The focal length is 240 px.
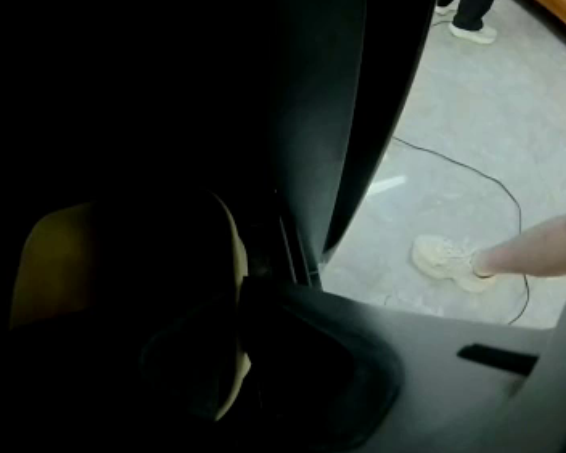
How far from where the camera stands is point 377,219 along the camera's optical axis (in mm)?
912

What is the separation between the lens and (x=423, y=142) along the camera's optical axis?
97.6 centimetres

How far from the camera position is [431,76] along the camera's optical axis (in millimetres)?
1070

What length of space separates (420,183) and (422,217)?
14.2cm

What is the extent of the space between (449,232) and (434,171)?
25.6 cm

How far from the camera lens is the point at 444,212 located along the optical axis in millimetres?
877

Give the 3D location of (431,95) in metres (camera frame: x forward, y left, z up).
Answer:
(1.033, -0.771, 0.596)

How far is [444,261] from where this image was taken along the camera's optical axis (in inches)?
32.56

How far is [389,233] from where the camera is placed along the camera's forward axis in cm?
89.0

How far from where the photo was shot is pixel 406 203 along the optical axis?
91.4 cm

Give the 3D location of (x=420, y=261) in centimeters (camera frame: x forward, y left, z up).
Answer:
(84.3, -47.6, -13.5)

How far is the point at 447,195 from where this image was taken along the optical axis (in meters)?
0.90

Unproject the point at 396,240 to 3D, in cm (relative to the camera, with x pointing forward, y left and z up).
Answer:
(87.9, -40.4, -6.0)

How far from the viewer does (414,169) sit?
951 millimetres
